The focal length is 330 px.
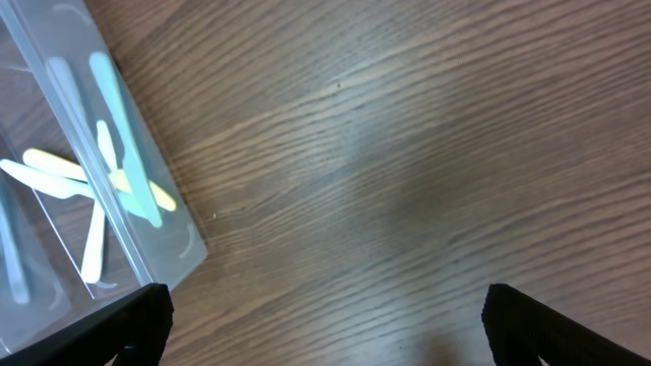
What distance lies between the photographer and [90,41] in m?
0.31

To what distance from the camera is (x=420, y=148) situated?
0.915ft

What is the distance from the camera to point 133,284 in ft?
1.16

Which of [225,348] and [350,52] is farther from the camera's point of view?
[225,348]

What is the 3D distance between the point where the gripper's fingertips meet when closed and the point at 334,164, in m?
0.21

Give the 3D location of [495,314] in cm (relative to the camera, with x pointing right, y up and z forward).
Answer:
(4.7, -3.6, 8.8)

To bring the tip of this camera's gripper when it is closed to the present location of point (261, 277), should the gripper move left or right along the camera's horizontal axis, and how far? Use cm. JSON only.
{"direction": "left", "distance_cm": 6.0}

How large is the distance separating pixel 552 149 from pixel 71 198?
1.520ft

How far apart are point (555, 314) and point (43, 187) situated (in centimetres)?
42.5

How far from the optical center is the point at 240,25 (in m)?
0.29

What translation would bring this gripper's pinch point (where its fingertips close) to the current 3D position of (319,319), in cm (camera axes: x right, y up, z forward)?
(-0.2, -10.1, 22.8)

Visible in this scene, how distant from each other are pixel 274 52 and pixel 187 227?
185 mm

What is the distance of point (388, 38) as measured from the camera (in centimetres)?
26.9

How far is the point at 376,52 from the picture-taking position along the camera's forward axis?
0.27m

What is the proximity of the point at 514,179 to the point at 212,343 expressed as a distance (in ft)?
1.10

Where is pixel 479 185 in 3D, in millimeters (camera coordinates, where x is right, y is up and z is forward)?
(132, -3, 275)

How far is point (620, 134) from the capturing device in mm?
251

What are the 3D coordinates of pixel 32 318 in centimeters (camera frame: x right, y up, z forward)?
(-34.4, -16.2, 38.8)

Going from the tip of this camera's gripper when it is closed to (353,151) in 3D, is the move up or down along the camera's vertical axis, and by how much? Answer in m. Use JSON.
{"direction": "up", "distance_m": 0.061}

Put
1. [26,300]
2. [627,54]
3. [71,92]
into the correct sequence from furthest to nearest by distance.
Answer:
[26,300] > [71,92] > [627,54]

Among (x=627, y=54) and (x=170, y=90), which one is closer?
(x=627, y=54)

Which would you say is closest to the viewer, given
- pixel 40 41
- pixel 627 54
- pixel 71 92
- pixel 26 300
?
pixel 627 54

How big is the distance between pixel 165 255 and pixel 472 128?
11.43 inches

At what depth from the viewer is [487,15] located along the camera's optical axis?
25.4cm

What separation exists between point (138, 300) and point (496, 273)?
0.29m

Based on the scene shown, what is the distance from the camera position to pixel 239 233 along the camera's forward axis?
323mm

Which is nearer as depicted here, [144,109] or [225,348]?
[144,109]
